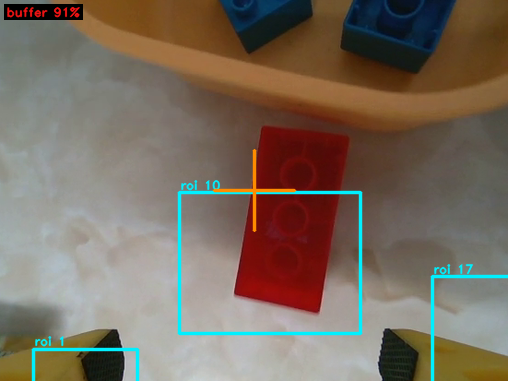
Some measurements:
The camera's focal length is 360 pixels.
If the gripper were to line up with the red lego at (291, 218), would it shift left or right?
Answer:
right
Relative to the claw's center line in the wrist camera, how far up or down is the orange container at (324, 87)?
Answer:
up by 6.1cm
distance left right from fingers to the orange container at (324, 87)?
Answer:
right by 1.7cm
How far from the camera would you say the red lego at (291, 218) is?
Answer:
13.2cm
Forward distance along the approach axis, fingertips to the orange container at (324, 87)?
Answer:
2.3cm
